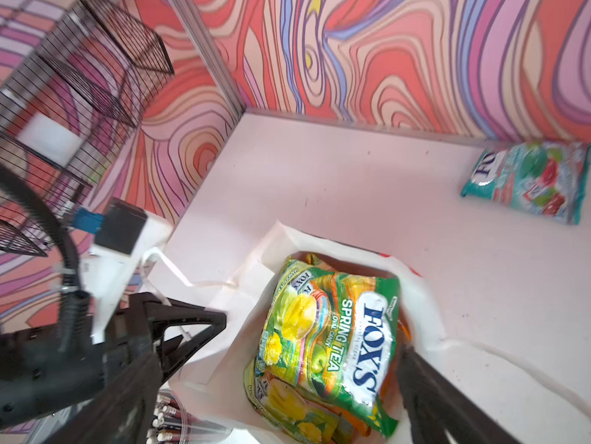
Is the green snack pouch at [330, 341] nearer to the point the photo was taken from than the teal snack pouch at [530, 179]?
yep

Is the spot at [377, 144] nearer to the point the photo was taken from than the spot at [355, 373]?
nope

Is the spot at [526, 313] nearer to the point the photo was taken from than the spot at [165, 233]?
nope

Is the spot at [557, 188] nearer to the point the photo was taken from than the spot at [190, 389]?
nope

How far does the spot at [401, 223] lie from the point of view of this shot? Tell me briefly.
49.7cm.

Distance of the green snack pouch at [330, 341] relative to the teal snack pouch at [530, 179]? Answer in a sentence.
It's about 42.1cm.

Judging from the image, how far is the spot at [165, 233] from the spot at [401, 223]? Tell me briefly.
Close to 42.8cm.

